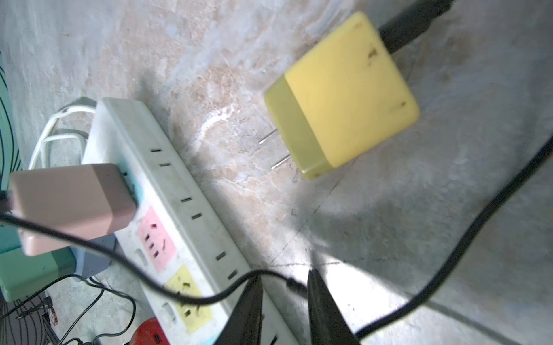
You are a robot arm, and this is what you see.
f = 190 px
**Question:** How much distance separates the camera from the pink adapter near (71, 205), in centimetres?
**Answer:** 10.9 centimetres.

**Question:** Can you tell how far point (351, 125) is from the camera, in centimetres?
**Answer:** 6.6 centimetres.

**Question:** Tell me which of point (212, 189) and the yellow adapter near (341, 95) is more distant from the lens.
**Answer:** Point (212, 189).

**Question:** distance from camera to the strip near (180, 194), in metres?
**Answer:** 0.129 metres.

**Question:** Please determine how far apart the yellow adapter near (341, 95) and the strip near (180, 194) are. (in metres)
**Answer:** 0.115 metres.

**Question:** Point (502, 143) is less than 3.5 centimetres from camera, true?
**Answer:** Nope.

